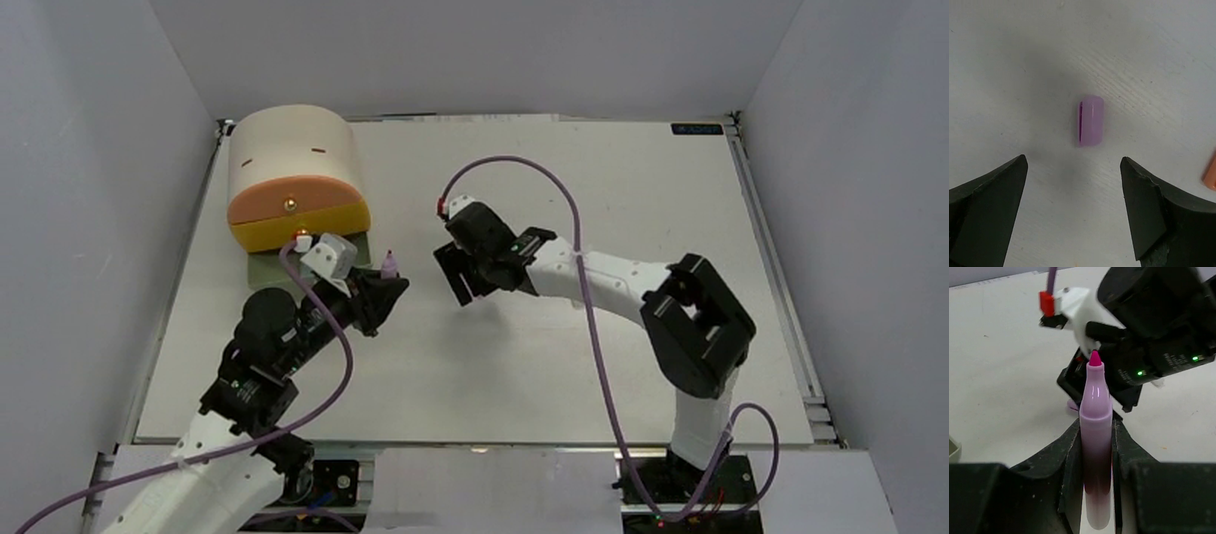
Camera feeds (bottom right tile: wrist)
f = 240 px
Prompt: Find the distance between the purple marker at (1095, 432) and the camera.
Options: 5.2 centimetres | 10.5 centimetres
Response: 10.5 centimetres

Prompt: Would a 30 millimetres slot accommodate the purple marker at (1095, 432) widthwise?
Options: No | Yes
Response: Yes

